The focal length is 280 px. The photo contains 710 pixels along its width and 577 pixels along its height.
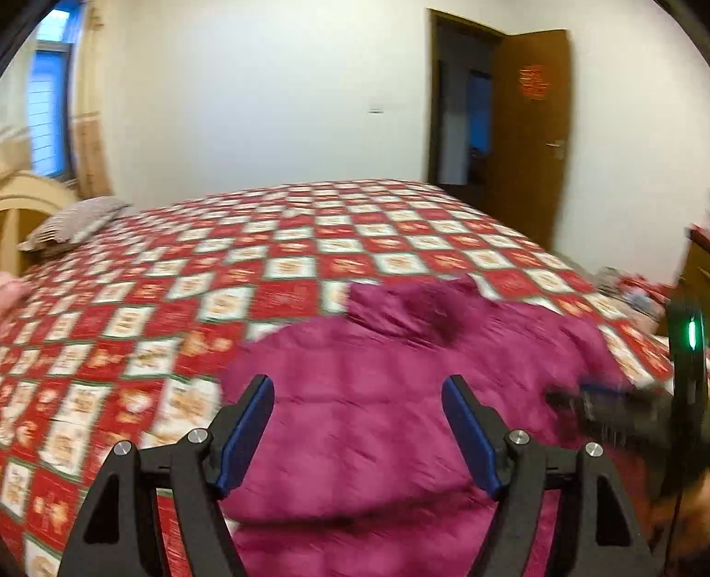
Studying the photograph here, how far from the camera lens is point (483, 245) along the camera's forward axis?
1.981 ft

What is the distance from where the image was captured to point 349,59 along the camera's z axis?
1634 mm

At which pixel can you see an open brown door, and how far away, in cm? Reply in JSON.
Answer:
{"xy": [529, 138], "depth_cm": 183.8}

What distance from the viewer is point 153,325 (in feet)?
1.191

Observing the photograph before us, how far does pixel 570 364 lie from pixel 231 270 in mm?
552

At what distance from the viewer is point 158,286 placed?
45.8 centimetres

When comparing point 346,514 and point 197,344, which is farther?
point 197,344

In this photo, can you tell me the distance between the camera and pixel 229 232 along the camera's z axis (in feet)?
2.246

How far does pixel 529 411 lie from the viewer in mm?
218

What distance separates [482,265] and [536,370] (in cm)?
29.6

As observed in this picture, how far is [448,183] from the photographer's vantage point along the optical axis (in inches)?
159.63

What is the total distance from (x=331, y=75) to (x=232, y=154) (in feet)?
3.078

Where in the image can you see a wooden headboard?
(13, 207)

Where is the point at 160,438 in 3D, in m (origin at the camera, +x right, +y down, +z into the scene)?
(-0.193, 0.145, 0.202)

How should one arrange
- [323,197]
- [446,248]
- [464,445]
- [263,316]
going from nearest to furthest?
[464,445] → [263,316] → [446,248] → [323,197]

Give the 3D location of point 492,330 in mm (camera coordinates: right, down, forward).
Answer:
(173, 51, 326)

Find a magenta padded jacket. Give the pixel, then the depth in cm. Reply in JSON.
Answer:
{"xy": [377, 401], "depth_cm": 24.3}

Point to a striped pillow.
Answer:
(73, 223)

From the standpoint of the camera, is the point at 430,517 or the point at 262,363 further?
the point at 262,363

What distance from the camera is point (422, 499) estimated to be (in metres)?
0.157

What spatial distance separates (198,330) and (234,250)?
0.278 m
